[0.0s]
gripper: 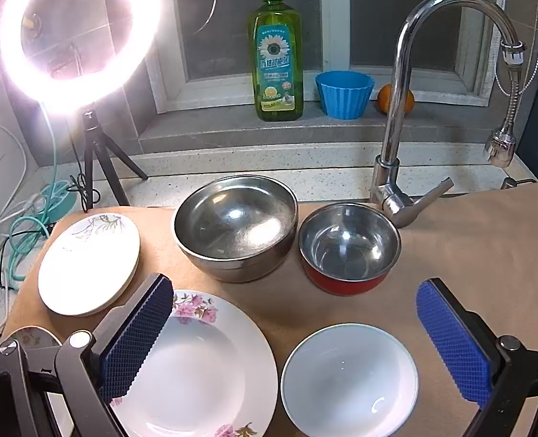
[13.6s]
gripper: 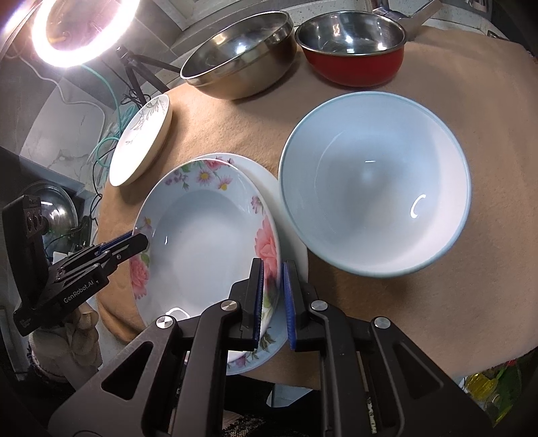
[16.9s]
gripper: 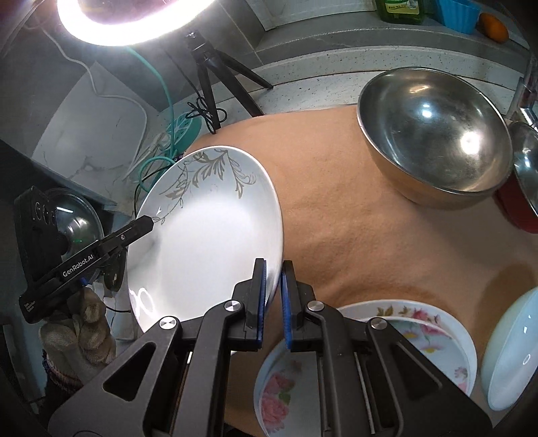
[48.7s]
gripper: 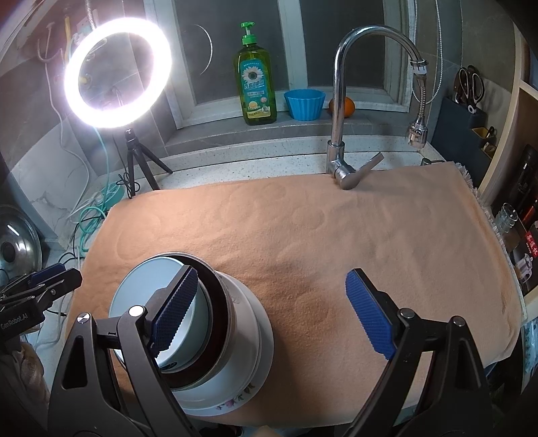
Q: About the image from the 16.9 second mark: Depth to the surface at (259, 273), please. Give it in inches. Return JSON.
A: {"value_in": 4.0}
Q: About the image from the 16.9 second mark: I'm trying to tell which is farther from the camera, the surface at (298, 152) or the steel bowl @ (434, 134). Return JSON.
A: {"value": "surface at (298, 152)"}
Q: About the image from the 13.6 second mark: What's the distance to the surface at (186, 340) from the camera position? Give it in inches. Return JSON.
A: {"value_in": 2.5}
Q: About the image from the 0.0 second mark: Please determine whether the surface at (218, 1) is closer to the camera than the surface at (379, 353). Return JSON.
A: {"value": false}
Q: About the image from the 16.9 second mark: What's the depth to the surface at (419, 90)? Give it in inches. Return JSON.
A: {"value_in": 5.3}
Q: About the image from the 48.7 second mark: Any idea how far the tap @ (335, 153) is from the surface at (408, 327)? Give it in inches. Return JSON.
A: {"value_in": 14.5}
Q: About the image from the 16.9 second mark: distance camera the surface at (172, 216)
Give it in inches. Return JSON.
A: {"value_in": 7.7}
